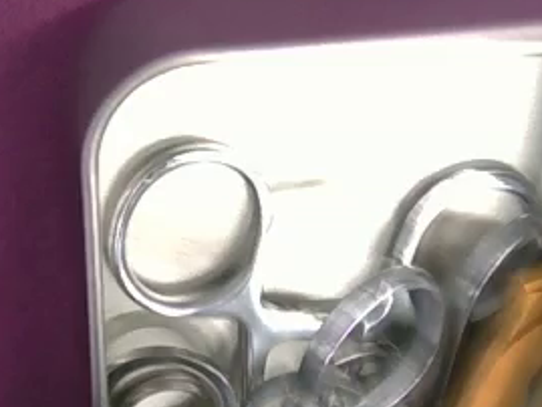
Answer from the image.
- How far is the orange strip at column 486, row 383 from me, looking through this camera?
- around 14.3 centimeters
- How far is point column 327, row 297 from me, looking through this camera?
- around 14.1 centimeters
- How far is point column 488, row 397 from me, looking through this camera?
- around 14.5 centimeters
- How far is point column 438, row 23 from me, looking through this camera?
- around 11.1 centimeters
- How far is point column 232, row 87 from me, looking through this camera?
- around 11.9 centimeters
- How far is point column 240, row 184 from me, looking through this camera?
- around 12.5 centimeters
